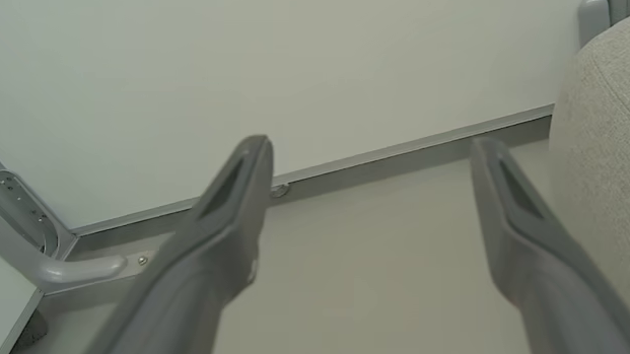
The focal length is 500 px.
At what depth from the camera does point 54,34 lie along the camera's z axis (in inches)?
28.26

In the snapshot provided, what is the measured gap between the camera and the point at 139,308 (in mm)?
75

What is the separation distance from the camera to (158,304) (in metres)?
0.075

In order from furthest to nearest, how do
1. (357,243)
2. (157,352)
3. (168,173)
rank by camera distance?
(168,173) → (357,243) → (157,352)

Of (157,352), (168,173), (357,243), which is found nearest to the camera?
(157,352)

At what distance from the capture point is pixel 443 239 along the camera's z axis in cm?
72.1

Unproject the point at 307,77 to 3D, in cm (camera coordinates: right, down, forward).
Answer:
(-1.0, -14.8, 73.1)

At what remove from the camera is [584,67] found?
38.5 centimetres

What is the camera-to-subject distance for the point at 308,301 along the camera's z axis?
0.743 meters

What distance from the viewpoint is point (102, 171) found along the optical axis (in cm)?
88.5

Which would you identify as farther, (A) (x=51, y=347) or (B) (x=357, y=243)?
(A) (x=51, y=347)

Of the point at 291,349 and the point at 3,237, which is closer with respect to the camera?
the point at 291,349

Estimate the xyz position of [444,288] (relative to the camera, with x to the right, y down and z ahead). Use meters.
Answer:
(0.171, 0.145, 0.665)

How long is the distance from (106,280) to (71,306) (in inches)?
6.23

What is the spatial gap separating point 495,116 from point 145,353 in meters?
0.749

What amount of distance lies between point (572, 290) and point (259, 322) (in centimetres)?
71.7

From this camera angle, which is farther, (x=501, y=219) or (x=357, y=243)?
(x=357, y=243)

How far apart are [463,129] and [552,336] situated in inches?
28.70

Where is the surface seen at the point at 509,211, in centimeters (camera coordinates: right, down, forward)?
(3.4, 0.6, 8.6)

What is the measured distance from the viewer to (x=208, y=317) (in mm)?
82

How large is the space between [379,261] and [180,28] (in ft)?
1.443

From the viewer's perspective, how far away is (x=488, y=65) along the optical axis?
69.1 centimetres

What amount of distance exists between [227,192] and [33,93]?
2.684 feet
